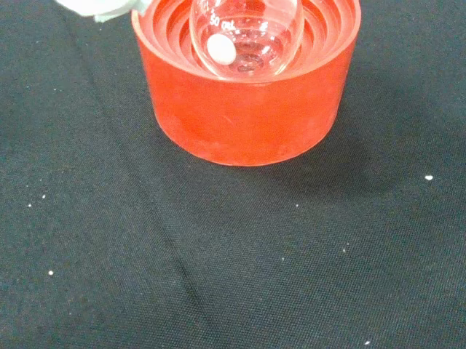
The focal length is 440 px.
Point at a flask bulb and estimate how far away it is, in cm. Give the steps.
Pixel: (248, 33)
Edge pixels: (191, 40), (301, 40)
Span in pixels = 301 - 191 = 110 px
Real span: about 4.7 cm
Depth = focal length * real span / span in pixels = 440 * 4.7 / 110 = 18.8 cm
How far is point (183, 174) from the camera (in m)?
0.196
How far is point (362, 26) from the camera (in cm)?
25.9
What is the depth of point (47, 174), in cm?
19.7
